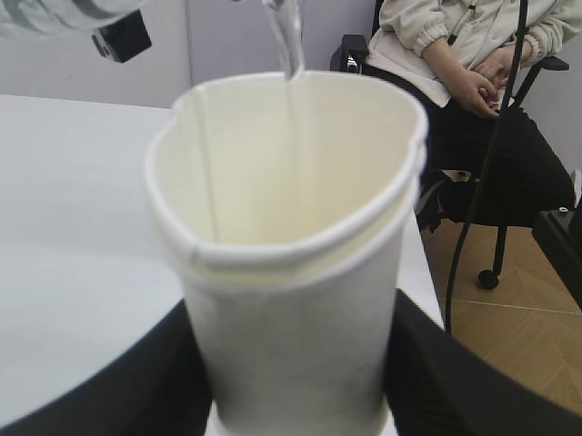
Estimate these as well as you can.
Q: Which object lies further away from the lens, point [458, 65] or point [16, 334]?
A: point [458, 65]
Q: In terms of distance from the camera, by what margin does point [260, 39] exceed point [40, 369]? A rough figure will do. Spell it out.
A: one hundred twenty-five centimetres
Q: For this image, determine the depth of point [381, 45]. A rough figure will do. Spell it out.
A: one hundred twenty-three centimetres
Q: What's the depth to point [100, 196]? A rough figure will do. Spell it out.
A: forty-two centimetres
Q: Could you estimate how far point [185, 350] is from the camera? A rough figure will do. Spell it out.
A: nine centimetres
